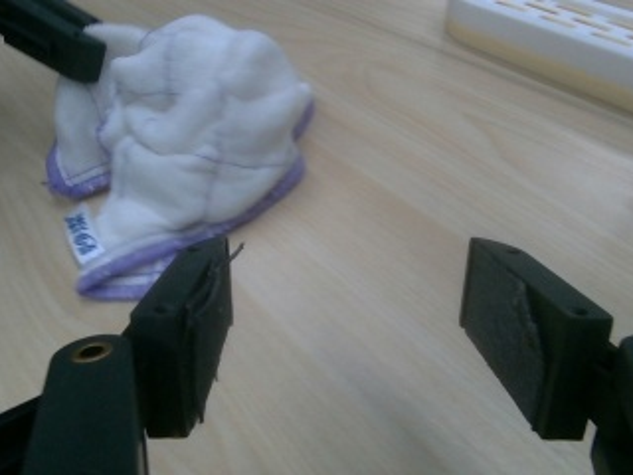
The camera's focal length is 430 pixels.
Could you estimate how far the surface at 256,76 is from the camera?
Roughly 17.9 cm.
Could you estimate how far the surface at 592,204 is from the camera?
Roughly 18.7 cm.
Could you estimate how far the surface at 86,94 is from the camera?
Roughly 20.1 cm.
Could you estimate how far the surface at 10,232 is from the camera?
Roughly 20.6 cm.
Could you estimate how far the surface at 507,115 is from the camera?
Roughly 22.7 cm.
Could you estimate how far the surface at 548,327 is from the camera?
Roughly 7.4 cm.
